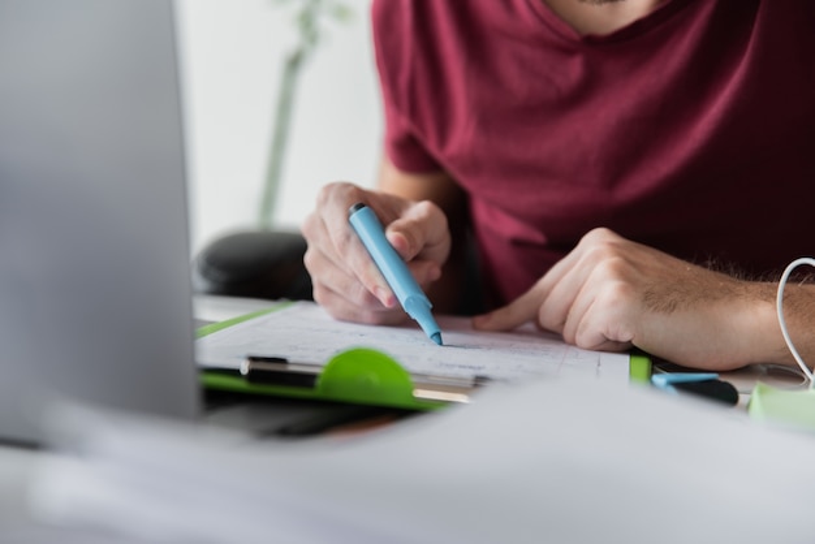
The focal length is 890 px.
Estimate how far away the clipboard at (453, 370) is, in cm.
49.0
